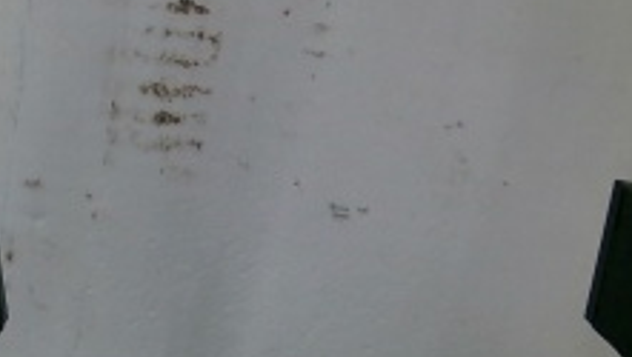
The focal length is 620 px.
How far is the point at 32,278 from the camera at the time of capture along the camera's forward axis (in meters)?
0.244

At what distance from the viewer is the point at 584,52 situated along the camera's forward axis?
271mm

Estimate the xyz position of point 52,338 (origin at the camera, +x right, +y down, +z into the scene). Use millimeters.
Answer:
(-110, 67, 246)

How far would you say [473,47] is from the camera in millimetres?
264

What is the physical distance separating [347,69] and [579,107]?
3.86 inches

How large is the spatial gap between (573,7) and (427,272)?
0.408 ft

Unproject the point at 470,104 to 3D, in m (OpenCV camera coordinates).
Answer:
(0.062, -0.030, 0.265)

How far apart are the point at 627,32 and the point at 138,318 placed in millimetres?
234

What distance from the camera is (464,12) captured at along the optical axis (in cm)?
26.2

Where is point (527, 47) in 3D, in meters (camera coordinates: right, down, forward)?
(0.085, -0.054, 0.267)

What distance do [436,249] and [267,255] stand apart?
0.232 ft

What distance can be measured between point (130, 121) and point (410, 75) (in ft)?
0.379

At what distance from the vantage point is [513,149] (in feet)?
0.883

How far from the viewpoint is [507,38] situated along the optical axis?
10.46 inches

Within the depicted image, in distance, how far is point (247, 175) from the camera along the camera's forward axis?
25.3 cm

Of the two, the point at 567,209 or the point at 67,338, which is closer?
the point at 67,338

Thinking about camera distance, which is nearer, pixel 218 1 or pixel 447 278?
pixel 218 1

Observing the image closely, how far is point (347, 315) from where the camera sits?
0.865 ft

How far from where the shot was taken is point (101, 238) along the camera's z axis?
0.809 feet

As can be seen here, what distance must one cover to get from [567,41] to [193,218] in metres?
0.170
